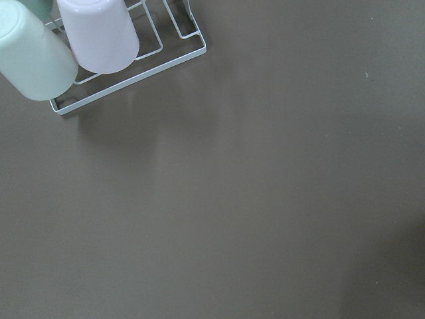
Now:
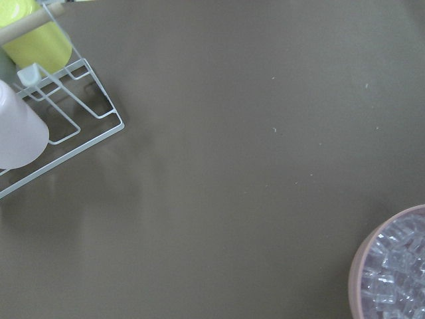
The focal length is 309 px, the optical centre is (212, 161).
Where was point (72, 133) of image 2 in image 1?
[153, 50]
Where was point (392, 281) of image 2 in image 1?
out of view
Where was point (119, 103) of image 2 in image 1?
[203, 26]
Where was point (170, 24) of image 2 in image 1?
out of view
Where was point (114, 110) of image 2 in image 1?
[198, 32]
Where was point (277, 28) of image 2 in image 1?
out of view
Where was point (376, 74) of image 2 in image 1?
out of view
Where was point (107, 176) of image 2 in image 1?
[184, 100]
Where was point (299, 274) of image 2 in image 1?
[371, 225]
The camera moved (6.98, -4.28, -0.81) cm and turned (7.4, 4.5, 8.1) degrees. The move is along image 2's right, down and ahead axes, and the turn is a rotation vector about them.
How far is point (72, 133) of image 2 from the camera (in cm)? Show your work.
Same point in image 1: (153, 50)
Lens distortion: small
Without the rotation = (153, 50) rotated by (-7.4, -4.5, -8.1) degrees = (118, 102)
Disparity in x = 118 - 72 = 46 px
Pixels from centre = 118 - 212 = -94 px
Depth = (focal length * move right - pixels from centre * move ahead) / disparity = (309 * 6.98 - (-94) * (-0.81)) / 46 = (2156.82 - 76.14) / 46 = 2080.68 / 46 = 45.2 cm
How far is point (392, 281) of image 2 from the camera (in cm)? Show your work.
Same point in image 1: out of view, so can't triangulate
Estimated depth ≈ 34.2 cm
